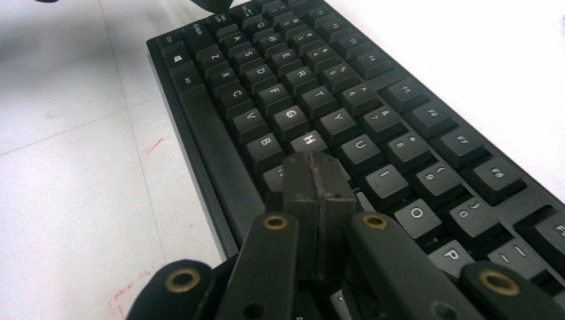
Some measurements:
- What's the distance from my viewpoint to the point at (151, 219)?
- 144 mm.
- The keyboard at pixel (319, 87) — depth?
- 159 mm.
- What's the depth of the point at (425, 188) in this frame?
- 119 mm.
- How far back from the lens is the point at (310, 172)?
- 89 mm.
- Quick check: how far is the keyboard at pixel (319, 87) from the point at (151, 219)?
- 111 mm.
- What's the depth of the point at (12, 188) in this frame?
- 160 mm.
